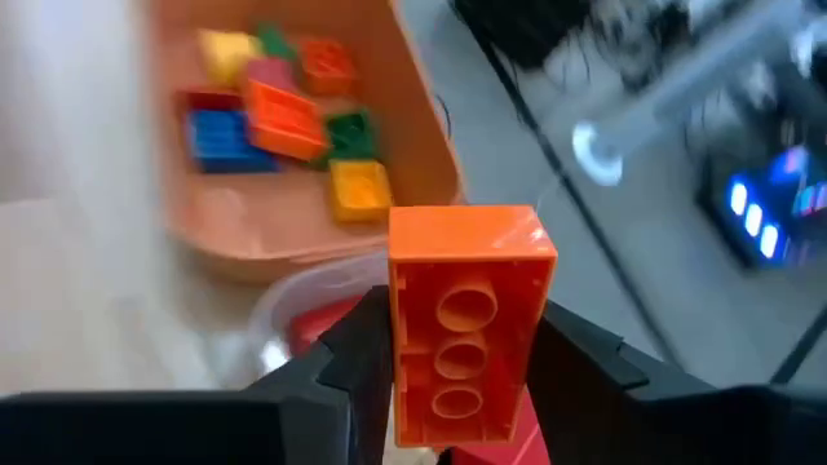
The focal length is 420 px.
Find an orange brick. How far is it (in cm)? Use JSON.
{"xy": [465, 324], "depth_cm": 8.6}
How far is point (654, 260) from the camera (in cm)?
172.3
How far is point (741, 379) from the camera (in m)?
1.672
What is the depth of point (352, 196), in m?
0.261
